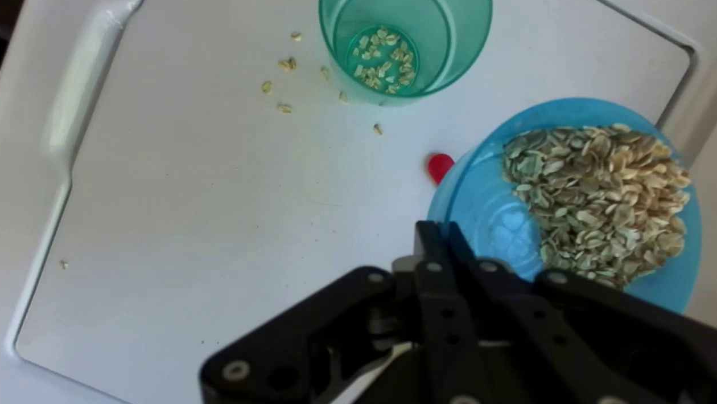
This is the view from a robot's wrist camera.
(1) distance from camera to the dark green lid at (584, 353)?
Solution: I'd need a view that shows the dark green lid, and this one doesn't.
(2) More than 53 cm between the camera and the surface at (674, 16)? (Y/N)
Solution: N
